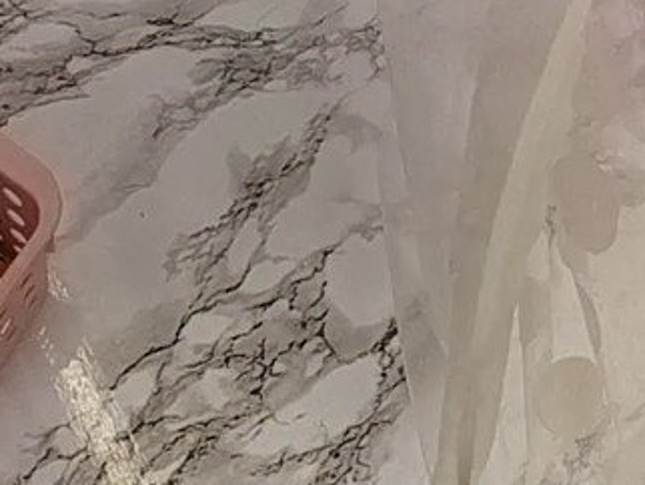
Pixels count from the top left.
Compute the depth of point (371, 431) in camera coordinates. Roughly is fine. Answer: 30 cm
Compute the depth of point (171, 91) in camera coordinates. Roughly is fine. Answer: 33 cm
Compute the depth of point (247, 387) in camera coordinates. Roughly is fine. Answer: 29 cm
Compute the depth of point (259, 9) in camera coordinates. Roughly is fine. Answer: 37 cm
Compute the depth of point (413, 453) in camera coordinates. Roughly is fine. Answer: 30 cm
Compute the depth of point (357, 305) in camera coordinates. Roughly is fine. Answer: 32 cm
